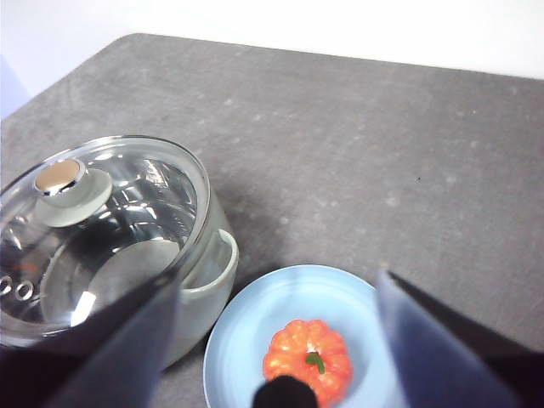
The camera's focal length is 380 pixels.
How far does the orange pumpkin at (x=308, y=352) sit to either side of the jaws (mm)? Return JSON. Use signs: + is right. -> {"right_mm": 27}
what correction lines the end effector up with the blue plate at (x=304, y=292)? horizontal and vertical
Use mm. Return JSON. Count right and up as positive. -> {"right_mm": 30, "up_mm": -177}
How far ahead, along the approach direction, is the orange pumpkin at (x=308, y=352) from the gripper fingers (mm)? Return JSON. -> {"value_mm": 149}
